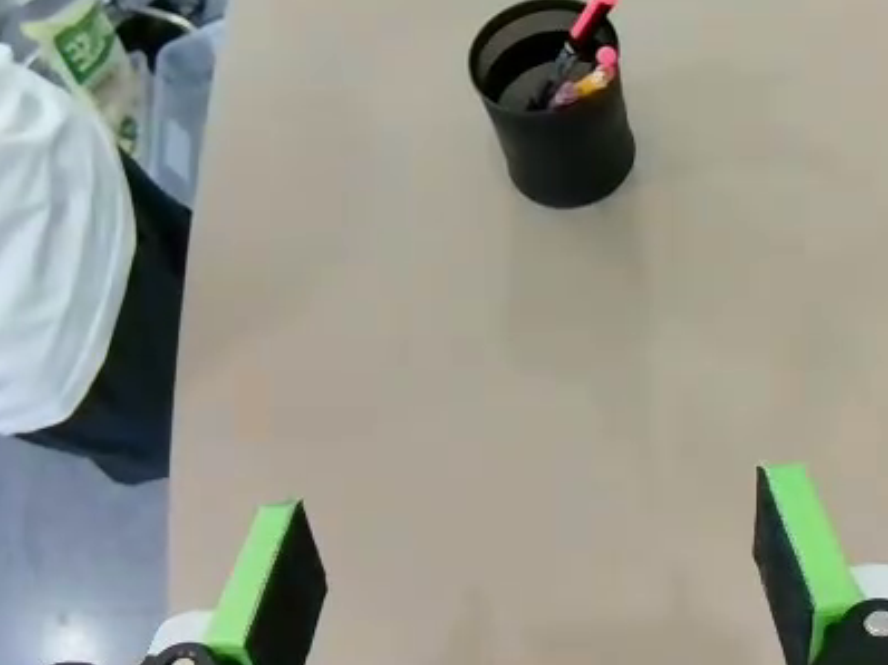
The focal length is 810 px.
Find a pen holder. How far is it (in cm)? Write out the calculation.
Position in the image: (567, 152)
Edges: (520, 6), (597, 199)
Span in pixels = sqrt((597 - 520)^2 + (199 - 6)^2) = 208 px
Real span ≈ 12.3 cm
Distance from the camera = focal length * real span / span in pixels = 810 * 12.3 / 208 = 47.9 cm
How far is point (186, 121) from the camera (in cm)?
181.3
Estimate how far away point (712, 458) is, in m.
0.418
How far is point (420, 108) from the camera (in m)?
0.555
